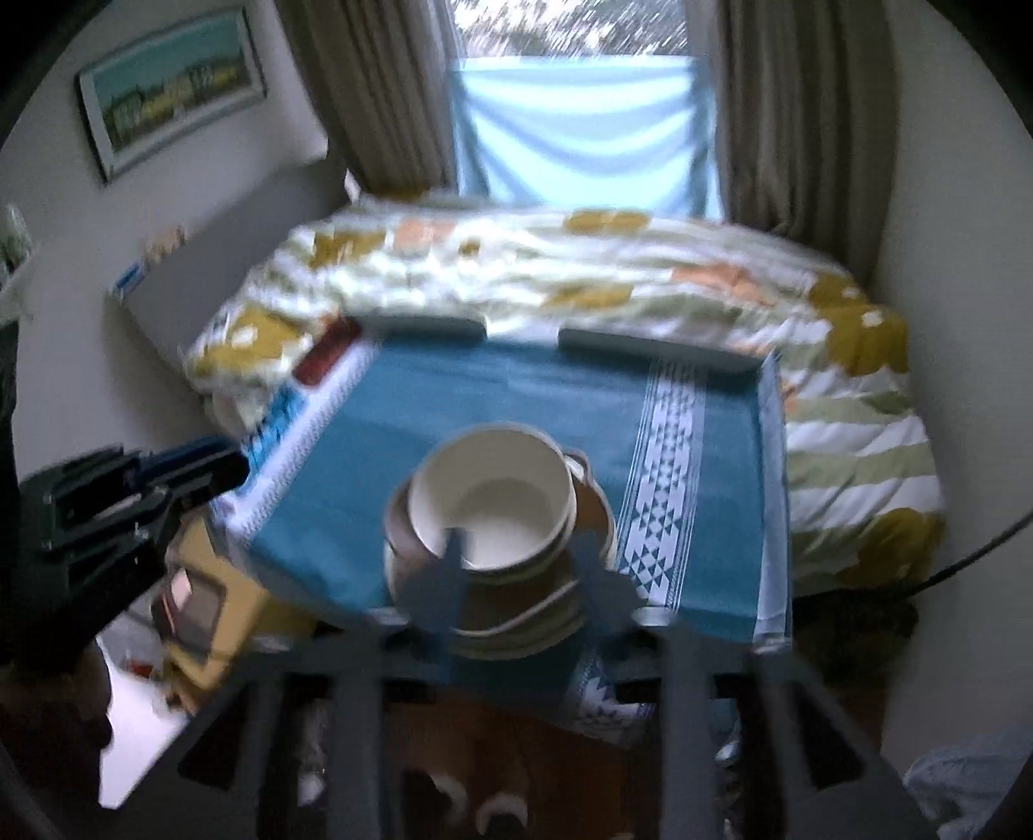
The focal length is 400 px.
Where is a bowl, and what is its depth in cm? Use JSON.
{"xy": [496, 483], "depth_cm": 31.7}
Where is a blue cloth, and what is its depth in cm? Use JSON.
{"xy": [565, 132], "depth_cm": 116.3}
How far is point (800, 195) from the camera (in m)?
0.85
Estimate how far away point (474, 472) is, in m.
0.31
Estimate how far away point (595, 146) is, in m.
1.18
